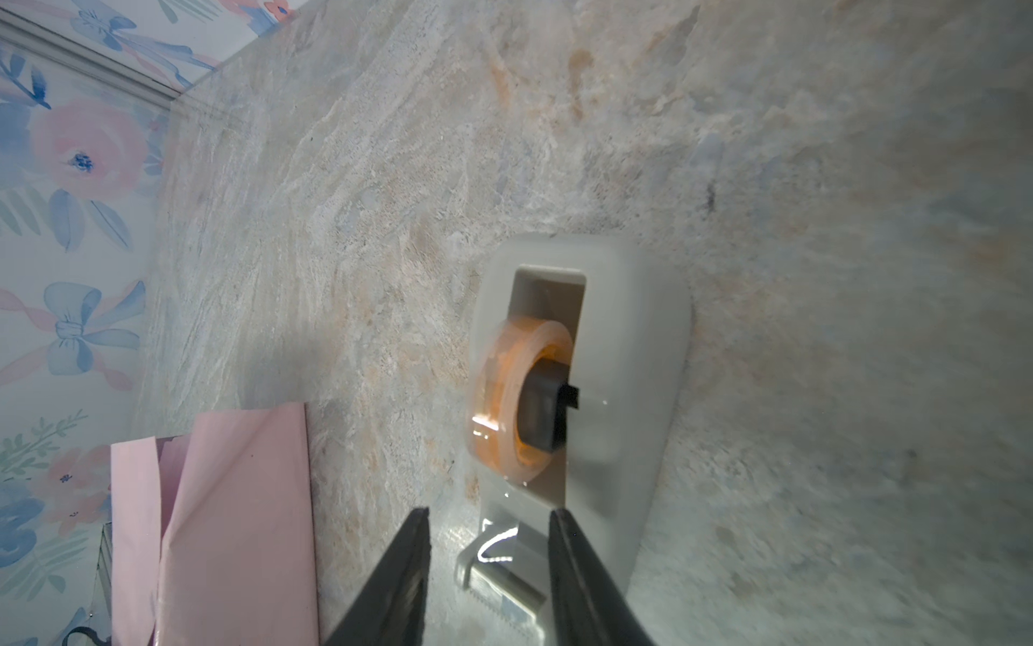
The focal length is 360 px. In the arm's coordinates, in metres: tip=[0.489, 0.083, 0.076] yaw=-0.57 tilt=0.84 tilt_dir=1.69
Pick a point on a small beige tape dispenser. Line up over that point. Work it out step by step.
Small beige tape dispenser: pixel (582, 315)
Where the gripper would land: (535, 499)
Offset right in the picture ≈ 0.026 m
Offset up in the picture ≈ 0.052 m
Picture right, in the arm's axes = (cos(yaw), sin(yaw)) = (cos(-0.57), sin(-0.57)) = (0.842, -0.540)
Picture up, in the arm's axes = (-sin(yaw), cos(yaw)) = (0.540, 0.842)
Move = offset right * picture right + offset up * picture up = 0.026 * (0.842, -0.540) + 0.052 * (0.540, 0.842) = (0.050, 0.030) m
New position = tip + move = (0.489, 0.083) + (0.050, 0.030) = (0.539, 0.113) m
Length of the move = sqrt(0.050^2 + 0.030^2) = 0.058 m
Lined up before moving (within 0.02 m)? 0.058 >= 0.02, so no
